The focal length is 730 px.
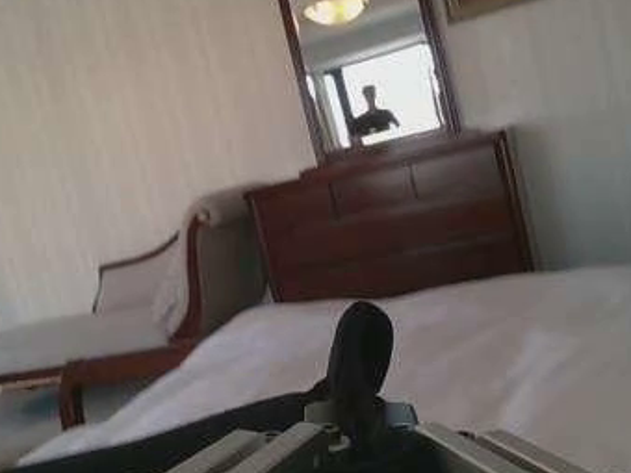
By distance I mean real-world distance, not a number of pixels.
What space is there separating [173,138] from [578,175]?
2037mm

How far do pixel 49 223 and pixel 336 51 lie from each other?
1.985m

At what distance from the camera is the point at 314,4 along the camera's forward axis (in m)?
3.453

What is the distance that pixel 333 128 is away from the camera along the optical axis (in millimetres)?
3536

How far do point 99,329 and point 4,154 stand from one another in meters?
1.397

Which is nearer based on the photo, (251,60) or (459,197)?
(459,197)

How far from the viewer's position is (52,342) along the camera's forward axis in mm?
3491

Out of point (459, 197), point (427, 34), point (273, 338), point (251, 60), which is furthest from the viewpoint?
point (251, 60)

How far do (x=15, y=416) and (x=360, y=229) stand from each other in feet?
6.985

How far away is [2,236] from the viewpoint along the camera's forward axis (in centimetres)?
434.8

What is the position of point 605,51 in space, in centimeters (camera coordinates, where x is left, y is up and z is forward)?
(-125.2, 80.0, 312.3)

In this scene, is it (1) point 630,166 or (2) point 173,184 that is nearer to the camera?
(1) point 630,166

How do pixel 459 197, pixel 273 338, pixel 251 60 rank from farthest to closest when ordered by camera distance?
pixel 251 60 > pixel 459 197 > pixel 273 338

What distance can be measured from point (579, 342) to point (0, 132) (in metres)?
3.999

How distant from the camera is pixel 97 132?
4009mm

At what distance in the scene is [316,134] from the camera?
11.673ft

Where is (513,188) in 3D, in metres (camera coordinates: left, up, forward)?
(-0.785, 0.191, 2.885)

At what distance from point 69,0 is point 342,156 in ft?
5.716

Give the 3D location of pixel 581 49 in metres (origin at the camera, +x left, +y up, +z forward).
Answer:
(-1.157, 0.815, 3.152)

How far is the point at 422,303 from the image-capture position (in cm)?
137.4

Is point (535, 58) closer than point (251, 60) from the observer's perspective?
Yes

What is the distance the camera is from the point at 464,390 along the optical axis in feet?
2.918

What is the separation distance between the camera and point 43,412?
3683 millimetres
